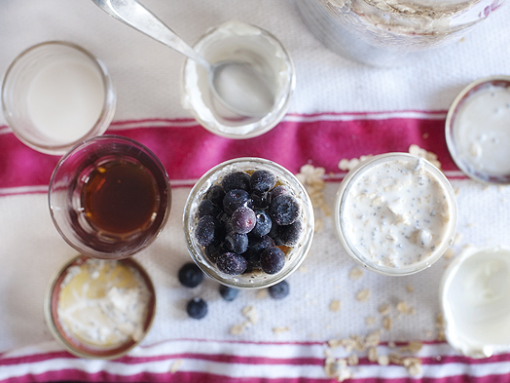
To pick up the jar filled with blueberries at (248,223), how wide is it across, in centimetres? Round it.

7 cm

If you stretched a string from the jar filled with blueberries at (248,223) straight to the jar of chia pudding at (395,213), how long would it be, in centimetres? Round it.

10 cm

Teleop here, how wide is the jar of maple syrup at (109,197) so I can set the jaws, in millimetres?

74 mm

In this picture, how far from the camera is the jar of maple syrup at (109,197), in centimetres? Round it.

38 cm

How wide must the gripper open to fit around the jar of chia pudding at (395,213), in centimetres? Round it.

7 cm

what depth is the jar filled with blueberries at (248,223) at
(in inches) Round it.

12 in

